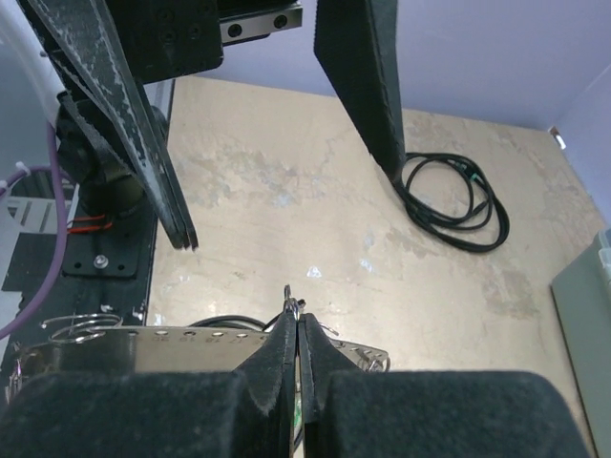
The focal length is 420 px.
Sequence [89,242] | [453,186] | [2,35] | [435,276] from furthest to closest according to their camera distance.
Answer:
[453,186] > [435,276] > [89,242] > [2,35]

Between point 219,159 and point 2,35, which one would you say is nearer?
point 2,35

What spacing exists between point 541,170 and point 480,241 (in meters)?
0.257

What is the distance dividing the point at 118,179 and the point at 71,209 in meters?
0.101

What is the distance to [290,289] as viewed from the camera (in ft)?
1.531

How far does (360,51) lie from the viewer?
13.7 cm

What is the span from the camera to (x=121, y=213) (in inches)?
17.61

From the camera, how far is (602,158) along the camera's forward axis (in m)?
0.740

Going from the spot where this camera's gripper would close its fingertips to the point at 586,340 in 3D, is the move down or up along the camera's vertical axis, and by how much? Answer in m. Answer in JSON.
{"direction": "down", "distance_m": 0.102}

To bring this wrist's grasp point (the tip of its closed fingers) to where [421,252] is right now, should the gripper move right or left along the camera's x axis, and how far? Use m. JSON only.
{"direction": "right", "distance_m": 0.156}

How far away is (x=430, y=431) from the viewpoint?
3.1cm

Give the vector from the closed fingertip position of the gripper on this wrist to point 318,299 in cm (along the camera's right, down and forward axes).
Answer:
(1.7, 5.1, 32.0)

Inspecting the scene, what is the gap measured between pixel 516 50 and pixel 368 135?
0.696 meters

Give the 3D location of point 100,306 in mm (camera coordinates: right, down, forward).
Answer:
(-199, 75, 398)

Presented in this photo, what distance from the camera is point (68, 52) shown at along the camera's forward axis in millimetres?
108

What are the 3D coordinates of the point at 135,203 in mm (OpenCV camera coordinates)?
(-188, -28, 454)

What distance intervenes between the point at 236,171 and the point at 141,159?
0.436 metres

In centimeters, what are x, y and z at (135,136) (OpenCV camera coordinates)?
(-4.8, -2.6, 11.6)

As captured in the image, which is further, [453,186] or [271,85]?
[271,85]

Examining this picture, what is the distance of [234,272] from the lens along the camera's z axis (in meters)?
0.461

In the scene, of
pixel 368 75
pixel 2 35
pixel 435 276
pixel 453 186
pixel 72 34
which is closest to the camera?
pixel 72 34

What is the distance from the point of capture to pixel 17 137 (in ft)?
1.579

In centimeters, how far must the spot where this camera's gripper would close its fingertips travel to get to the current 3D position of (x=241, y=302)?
30.6

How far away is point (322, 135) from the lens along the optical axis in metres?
0.633

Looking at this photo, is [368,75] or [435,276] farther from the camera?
[435,276]

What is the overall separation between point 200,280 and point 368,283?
19.5cm

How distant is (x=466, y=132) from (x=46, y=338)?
0.696 meters
